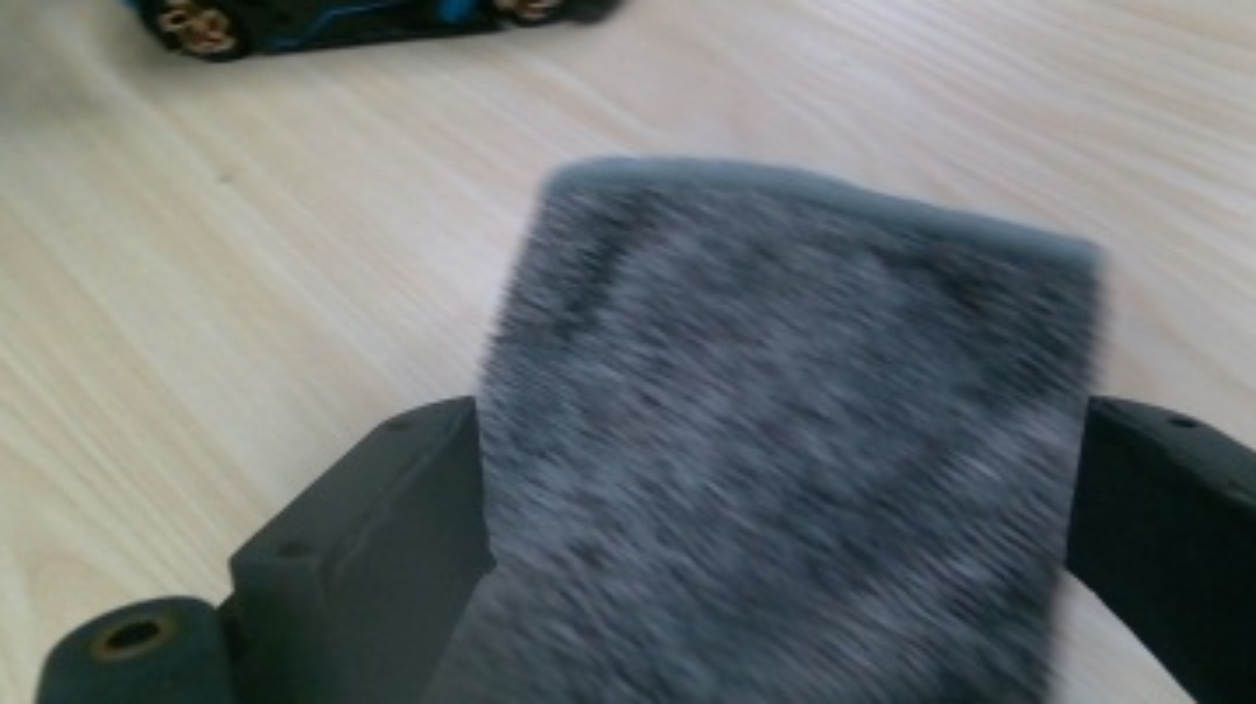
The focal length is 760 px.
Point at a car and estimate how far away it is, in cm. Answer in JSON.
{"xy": [218, 15], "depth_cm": 20.6}
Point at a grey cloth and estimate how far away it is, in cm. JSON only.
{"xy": [785, 390], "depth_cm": 15.8}
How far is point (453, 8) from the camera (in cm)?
21.0
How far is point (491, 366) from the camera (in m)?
0.16
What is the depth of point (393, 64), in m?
0.21
